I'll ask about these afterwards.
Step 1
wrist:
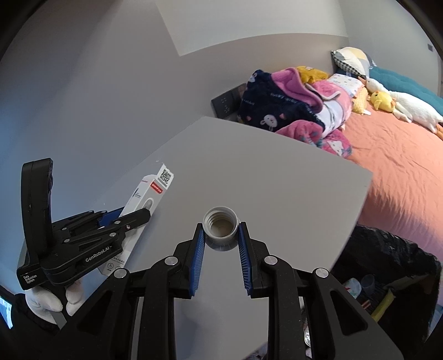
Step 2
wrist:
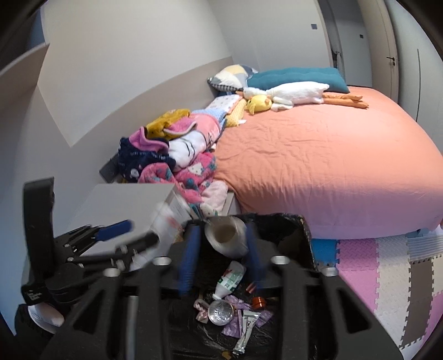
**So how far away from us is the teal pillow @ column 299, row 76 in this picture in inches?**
roughly 49.8 inches

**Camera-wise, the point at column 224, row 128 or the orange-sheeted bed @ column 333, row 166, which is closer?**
the orange-sheeted bed @ column 333, row 166

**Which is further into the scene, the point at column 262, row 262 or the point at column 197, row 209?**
the point at column 197, row 209

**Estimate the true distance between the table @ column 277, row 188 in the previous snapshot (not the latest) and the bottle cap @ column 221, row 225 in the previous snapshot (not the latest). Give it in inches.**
roughly 6.4 inches

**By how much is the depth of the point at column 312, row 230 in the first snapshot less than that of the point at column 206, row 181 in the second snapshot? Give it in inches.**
23.1 inches

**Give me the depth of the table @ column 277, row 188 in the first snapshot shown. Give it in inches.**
roughly 10.1 inches

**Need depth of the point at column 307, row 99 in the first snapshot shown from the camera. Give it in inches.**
roughly 15.6 inches

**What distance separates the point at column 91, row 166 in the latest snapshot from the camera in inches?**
roughly 23.5 inches

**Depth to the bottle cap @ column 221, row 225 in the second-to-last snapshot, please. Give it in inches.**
roughly 4.8 inches

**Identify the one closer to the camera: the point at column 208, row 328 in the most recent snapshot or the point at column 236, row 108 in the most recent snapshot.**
the point at column 208, row 328 in the most recent snapshot

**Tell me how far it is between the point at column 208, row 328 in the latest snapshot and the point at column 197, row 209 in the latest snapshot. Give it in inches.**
roughly 15.8 inches

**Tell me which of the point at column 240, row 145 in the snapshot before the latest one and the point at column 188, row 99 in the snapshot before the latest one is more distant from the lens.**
the point at column 188, row 99 in the snapshot before the latest one

